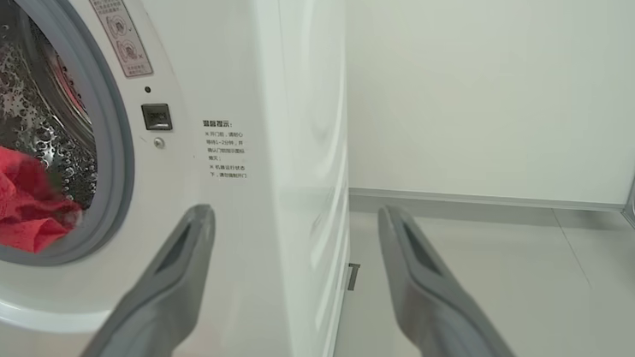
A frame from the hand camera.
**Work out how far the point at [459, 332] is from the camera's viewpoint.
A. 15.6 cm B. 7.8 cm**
B

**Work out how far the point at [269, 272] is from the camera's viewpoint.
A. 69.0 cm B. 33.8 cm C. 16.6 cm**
B

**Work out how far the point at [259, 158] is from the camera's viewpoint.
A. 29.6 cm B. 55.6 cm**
A

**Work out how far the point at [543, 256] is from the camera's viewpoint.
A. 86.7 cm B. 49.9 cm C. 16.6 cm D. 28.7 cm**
A

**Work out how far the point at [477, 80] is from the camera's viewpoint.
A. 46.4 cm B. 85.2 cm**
B

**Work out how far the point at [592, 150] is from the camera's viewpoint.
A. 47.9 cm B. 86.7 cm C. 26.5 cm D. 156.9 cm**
B

